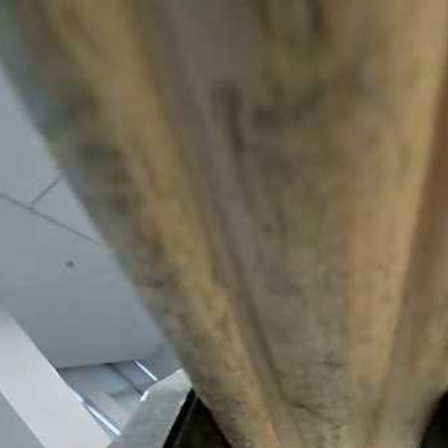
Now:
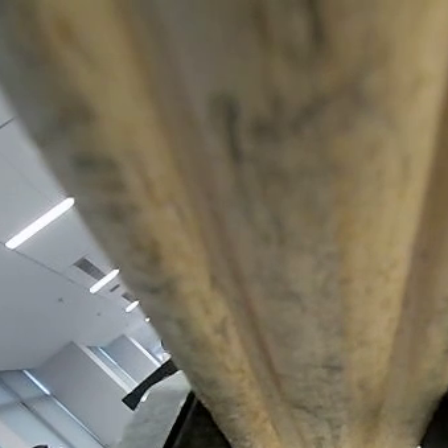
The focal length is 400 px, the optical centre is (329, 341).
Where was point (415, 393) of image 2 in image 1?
on the gripper
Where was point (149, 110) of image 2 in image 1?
on the gripper
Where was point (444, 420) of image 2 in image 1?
on the gripper
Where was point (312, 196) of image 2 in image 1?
moved
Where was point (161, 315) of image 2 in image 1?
on the gripper
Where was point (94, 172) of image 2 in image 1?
on the gripper
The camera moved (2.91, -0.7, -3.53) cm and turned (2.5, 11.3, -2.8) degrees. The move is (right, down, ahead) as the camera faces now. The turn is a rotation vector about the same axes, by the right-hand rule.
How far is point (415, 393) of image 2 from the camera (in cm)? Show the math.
Same point in image 1: it moves with the camera, so can't triangulate
Depth by eye ≈ 6.8 cm
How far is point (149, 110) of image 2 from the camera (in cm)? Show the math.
Same point in image 1: it moves with the camera, so can't triangulate
Depth by eye ≈ 3.6 cm
